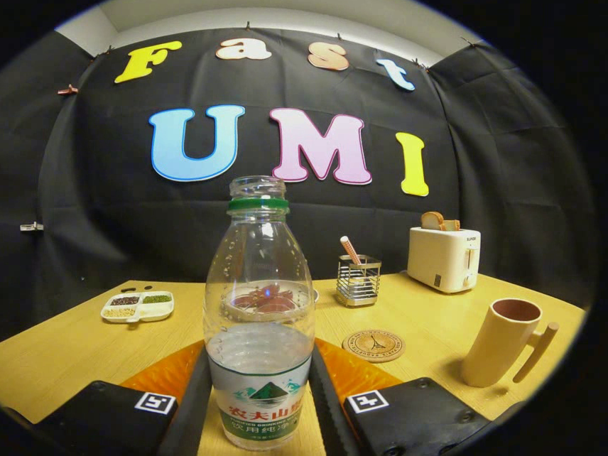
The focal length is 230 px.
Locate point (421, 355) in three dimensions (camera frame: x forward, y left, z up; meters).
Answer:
(0.238, -0.168, -0.186)

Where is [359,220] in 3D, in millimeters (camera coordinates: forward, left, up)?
(768, -186, 30)

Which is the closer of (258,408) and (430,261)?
(258,408)

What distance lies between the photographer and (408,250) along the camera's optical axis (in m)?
0.826

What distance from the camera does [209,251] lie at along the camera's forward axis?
0.642 metres

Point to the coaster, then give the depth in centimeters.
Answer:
(373,345), 26.6 centimeters

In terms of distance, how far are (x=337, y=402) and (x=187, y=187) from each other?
0.695 metres

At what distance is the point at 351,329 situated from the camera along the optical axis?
33.2 centimetres

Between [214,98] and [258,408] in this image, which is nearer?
[258,408]

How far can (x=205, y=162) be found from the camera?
631 mm

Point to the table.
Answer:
(52, 357)

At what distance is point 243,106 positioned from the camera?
66.6 cm

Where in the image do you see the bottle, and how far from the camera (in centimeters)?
(259, 315), 9.4 centimeters

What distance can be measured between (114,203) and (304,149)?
647mm

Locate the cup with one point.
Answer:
(503, 339)

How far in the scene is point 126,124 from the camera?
21.54 inches

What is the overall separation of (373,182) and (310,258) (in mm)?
378

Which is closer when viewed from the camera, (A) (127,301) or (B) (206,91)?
(A) (127,301)

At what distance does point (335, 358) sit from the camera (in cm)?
10.8

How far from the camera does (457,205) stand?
936mm

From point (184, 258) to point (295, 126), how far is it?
0.606 meters
